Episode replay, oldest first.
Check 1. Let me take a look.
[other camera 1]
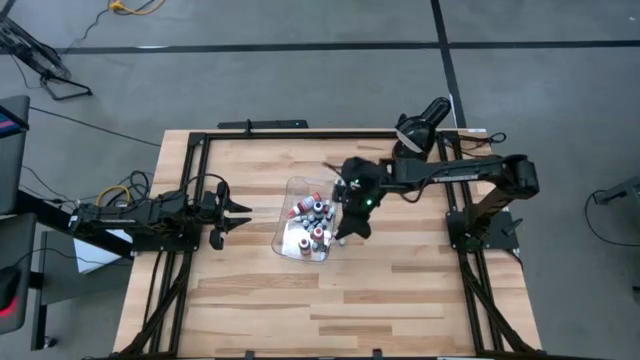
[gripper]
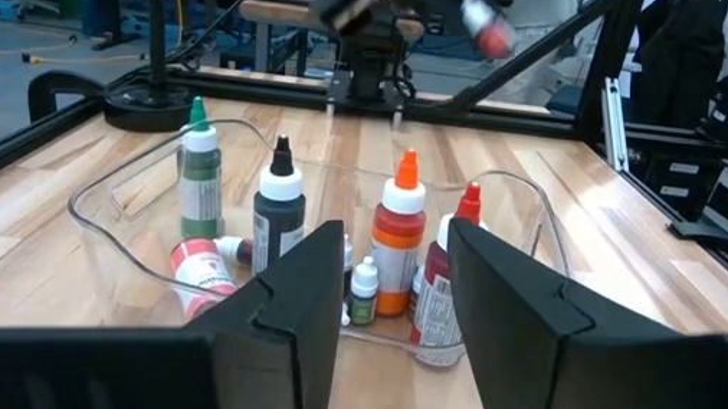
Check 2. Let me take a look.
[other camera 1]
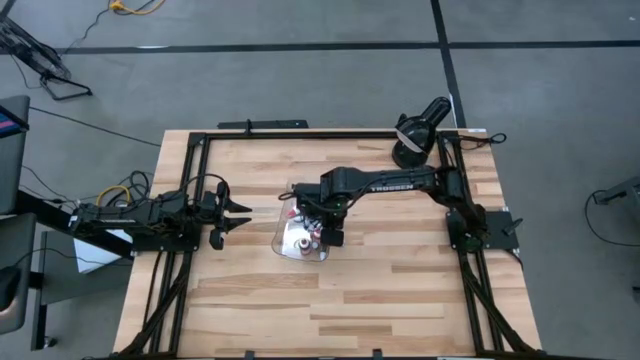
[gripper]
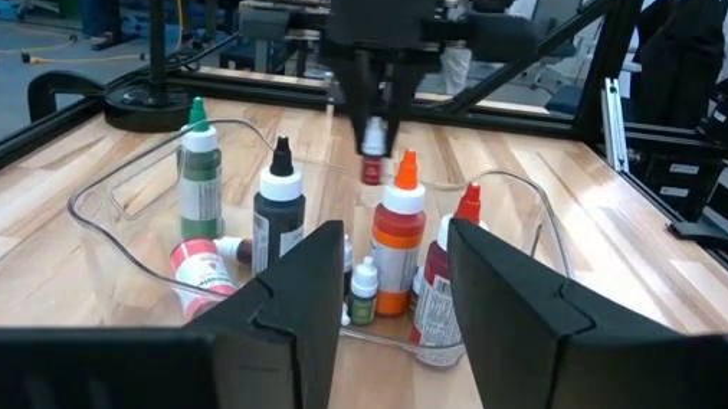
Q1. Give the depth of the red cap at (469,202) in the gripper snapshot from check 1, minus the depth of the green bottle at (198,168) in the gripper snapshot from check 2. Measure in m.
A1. -0.099

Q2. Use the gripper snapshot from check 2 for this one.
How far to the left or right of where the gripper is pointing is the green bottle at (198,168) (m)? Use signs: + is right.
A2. -0.136

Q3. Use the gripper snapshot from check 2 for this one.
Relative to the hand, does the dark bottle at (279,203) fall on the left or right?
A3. left

